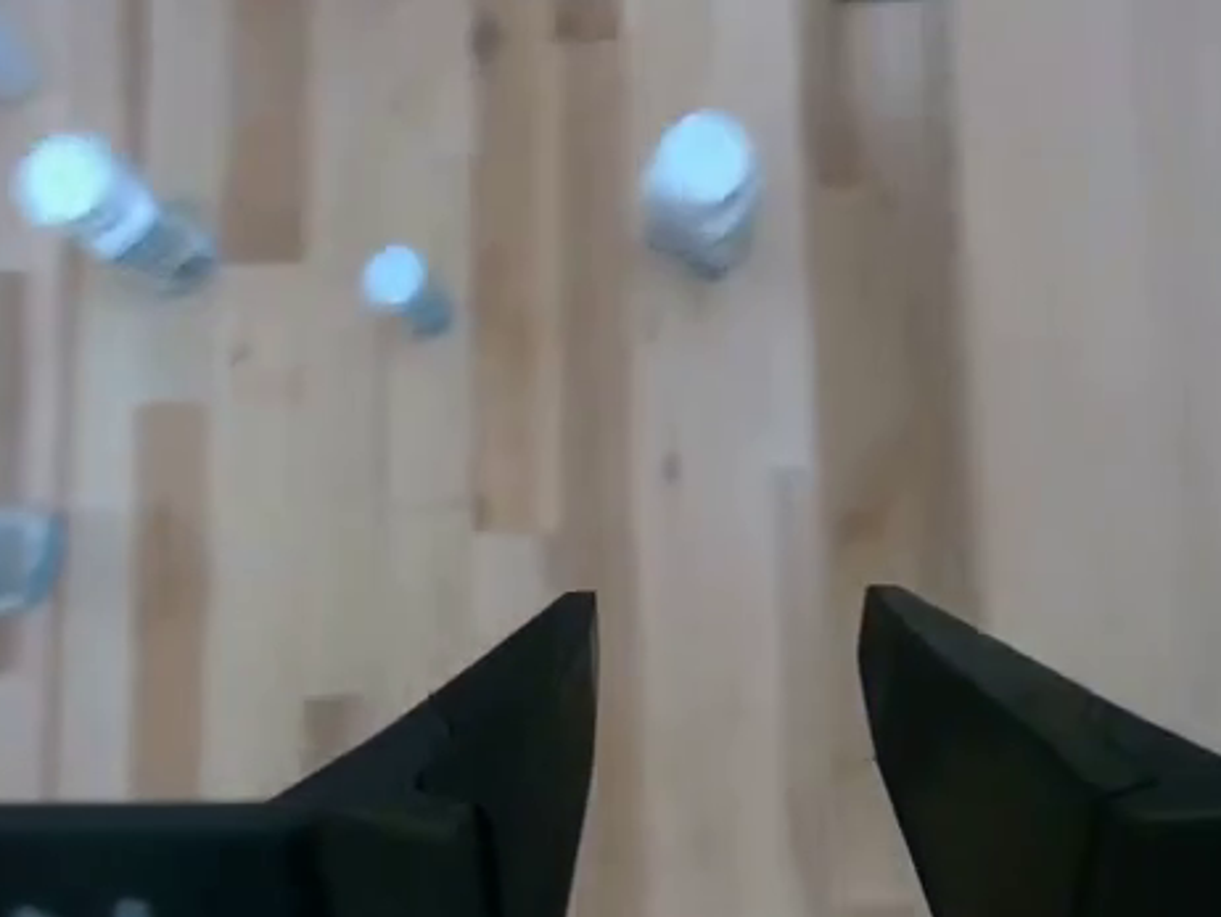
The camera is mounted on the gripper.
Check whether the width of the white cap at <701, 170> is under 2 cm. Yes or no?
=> No
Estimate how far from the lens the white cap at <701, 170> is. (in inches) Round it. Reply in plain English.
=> In this image, the depth of the white cap at <701, 170> is roughly 14 in.
